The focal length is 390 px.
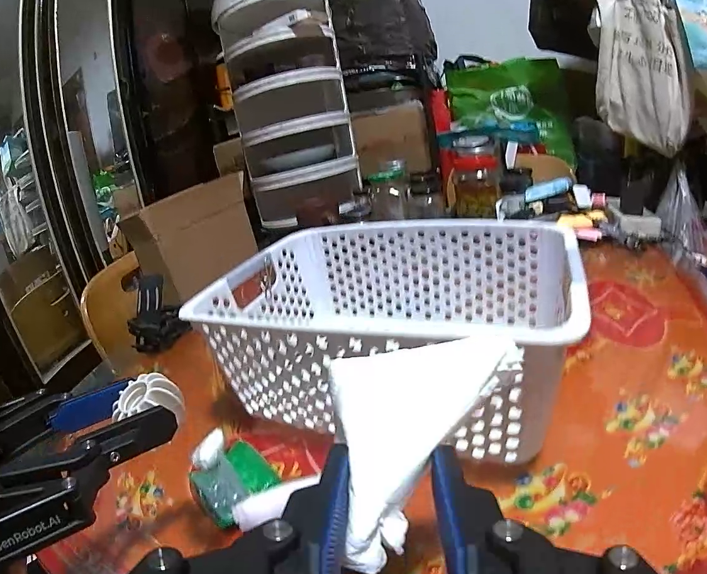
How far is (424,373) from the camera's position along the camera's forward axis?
13.0 cm

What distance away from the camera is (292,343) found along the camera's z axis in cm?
24.6

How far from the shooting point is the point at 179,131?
1210mm

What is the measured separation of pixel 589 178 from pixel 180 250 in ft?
3.797

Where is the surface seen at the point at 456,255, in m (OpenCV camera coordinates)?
(0.106, -0.034, 0.392)

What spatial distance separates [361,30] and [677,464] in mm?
1282

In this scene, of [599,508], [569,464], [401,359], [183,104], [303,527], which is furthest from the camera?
[183,104]

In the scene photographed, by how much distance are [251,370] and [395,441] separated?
0.676ft

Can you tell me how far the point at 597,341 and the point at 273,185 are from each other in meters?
0.653

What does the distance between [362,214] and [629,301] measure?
481 millimetres

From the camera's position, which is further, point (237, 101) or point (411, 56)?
point (411, 56)

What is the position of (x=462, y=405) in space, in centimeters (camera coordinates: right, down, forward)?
(3.6, 3.8, 11.9)

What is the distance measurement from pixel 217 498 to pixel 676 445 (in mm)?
365

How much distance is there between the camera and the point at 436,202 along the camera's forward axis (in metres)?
0.675

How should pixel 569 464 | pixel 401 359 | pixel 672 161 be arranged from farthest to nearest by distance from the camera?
1. pixel 672 161
2. pixel 569 464
3. pixel 401 359

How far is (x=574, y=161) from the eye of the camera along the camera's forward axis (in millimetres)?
1036

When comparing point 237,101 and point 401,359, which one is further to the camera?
point 237,101

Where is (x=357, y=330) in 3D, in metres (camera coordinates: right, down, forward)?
(0.002, 0.024, 0.215)

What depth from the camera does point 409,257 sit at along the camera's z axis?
1.355 ft

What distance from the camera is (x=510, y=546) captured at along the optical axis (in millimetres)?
63

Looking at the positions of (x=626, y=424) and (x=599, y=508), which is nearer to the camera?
(x=599, y=508)

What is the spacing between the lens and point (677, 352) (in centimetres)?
29.9

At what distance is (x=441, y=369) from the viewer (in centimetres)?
12.9
